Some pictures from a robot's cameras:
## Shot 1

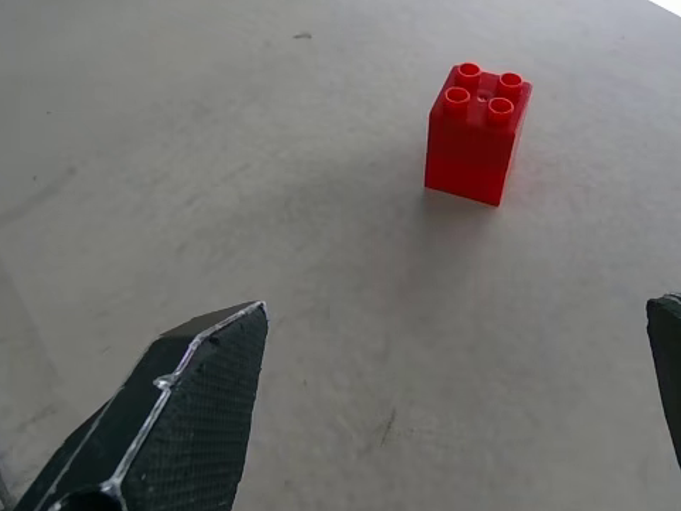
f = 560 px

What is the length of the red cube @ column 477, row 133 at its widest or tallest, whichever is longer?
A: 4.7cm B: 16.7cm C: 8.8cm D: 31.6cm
A
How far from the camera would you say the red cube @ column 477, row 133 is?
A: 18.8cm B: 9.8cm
A
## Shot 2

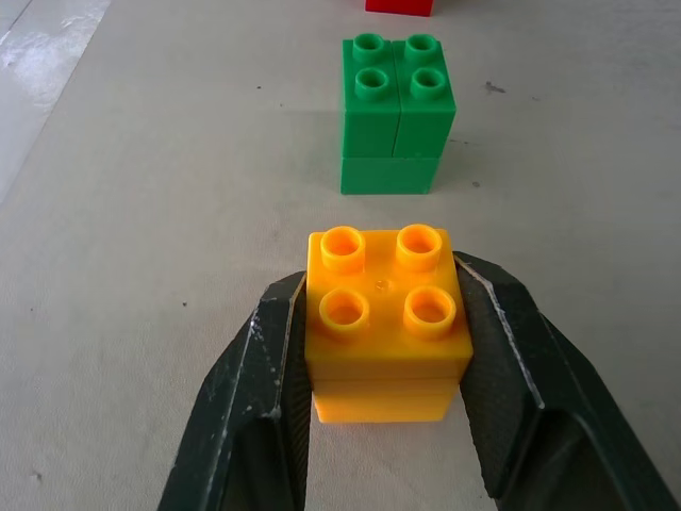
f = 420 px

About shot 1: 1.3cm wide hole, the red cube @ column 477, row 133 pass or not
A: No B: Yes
A
